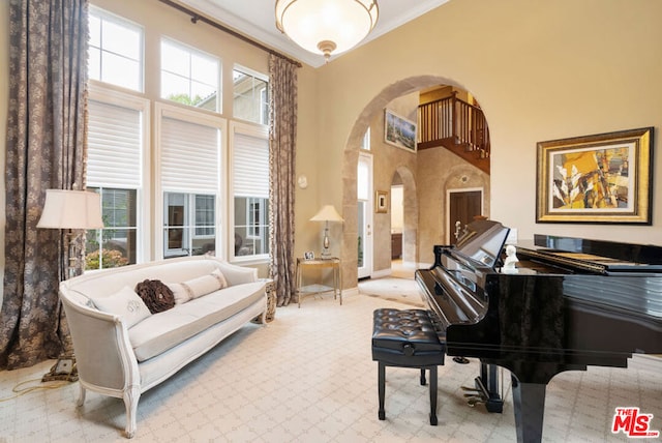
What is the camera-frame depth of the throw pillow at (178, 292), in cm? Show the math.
Edge pixels: (173, 283), (184, 303)
True span parallel to the image plane ≈ 22.5 cm
Span in pixels = √((184 − 173)² + (303 − 283)²) = 23 px
Focal length ≈ 310 px
Depth = focal length × true span ÷ span in pixels = 310 × 22.5 ÷ 23 = 303.3 cm
